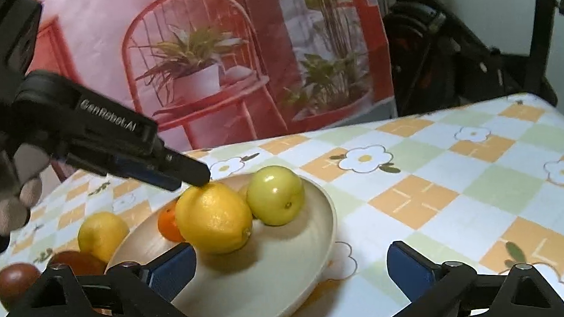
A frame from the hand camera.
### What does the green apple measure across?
The green apple: about 4.5 cm.

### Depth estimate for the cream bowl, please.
Somewhere near 22.1 cm.

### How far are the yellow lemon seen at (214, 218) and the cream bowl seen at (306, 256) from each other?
Estimated: 7.0 cm.

